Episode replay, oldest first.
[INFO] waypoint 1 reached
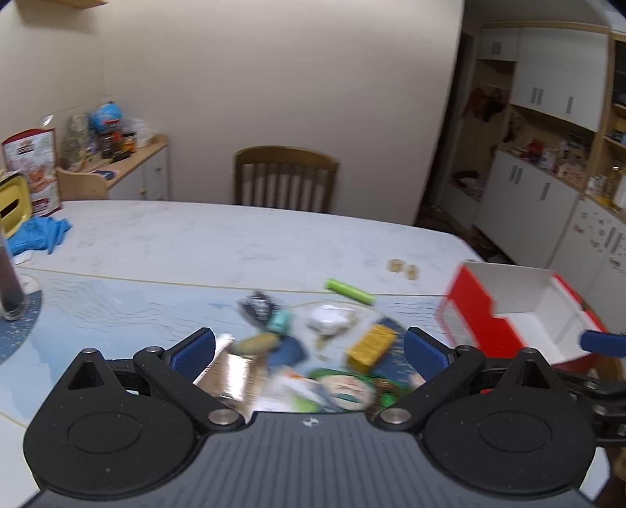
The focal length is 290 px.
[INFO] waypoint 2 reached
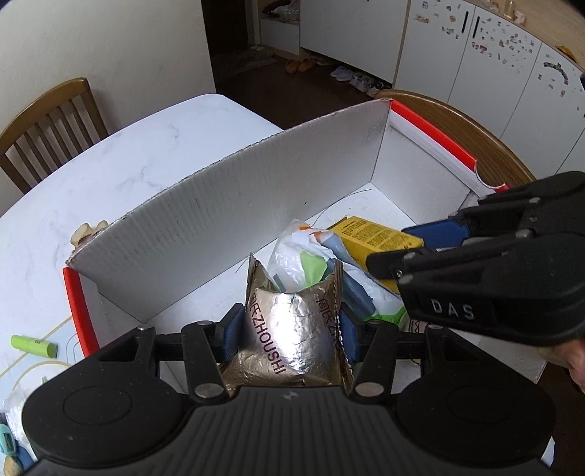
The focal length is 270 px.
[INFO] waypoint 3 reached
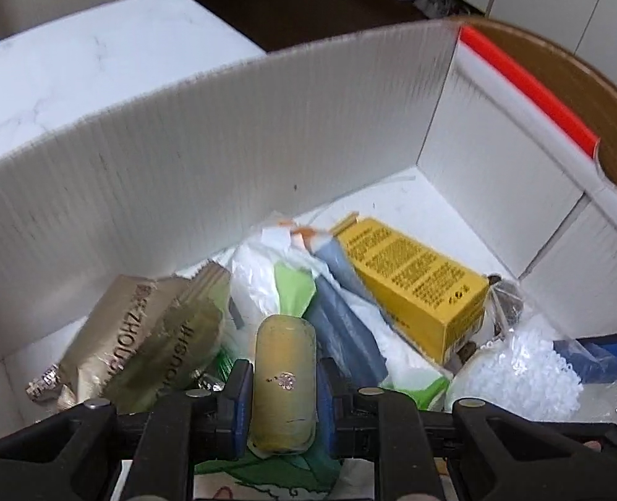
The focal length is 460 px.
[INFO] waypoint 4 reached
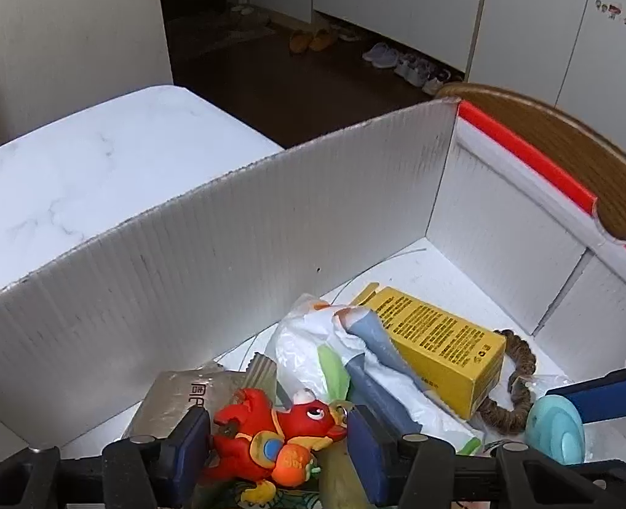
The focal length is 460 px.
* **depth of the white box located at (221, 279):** 21 cm
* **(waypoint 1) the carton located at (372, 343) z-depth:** 35 cm
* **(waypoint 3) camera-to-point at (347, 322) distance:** 18 cm
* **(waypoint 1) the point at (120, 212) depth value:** 60 cm
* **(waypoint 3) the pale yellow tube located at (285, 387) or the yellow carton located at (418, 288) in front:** the pale yellow tube
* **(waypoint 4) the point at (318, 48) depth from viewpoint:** 232 cm
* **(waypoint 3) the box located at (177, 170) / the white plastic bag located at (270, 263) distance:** 5 cm
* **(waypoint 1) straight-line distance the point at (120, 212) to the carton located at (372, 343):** 63 cm
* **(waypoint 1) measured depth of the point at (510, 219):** 206 cm
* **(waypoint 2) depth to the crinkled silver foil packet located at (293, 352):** 12 cm
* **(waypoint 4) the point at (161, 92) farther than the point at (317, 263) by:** 20 cm
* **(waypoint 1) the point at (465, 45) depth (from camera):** 221 cm
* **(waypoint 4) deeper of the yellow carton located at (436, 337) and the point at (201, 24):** the point at (201, 24)
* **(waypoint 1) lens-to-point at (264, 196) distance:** 129 cm
